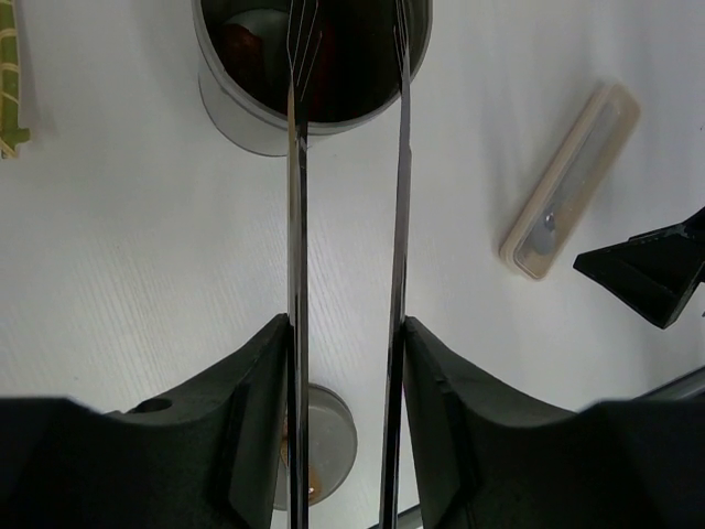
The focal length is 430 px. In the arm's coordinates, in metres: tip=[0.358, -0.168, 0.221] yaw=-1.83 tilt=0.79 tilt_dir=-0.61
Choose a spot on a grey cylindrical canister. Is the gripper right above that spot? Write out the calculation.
Grey cylindrical canister: pixel (260, 19)
Going straight down, the gripper lands at: (265, 258)
Error right in the picture ≈ -0.003 m
Error up in the picture ≈ 0.178 m
Picture right, in the arm's axes = (cos(yaw), sin(yaw)) = (cos(-1.83), sin(-1.83)) = (-0.256, -0.967)
Picture up, in the arm's axes = (-sin(yaw), cos(yaw)) = (0.967, -0.256)
Move = error right × picture right + error up × picture up = -0.003 × (-0.256, -0.967) + 0.178 × (0.967, -0.256) = (0.173, -0.043) m
New position = tip + move = (0.358, -0.168) + (0.173, -0.043) = (0.531, -0.211) m
Distance to move = √(0.173² + (-0.043)²) = 0.178 m
Lined up (within 0.02 m)? 0.178 ≥ 0.02, so no
